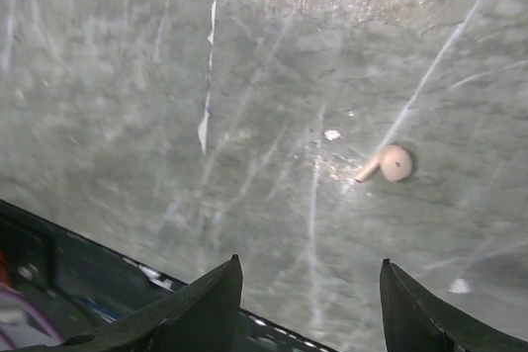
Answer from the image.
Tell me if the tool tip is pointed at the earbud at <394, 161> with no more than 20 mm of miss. No.
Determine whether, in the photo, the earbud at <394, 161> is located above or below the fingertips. In the photo, the earbud at <394, 161> is above the fingertips.
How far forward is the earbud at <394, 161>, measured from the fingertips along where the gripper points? The earbud at <394, 161>: 6.4 cm.
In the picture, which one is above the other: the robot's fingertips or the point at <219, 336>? The robot's fingertips appear above the point at <219, 336> in the picture.
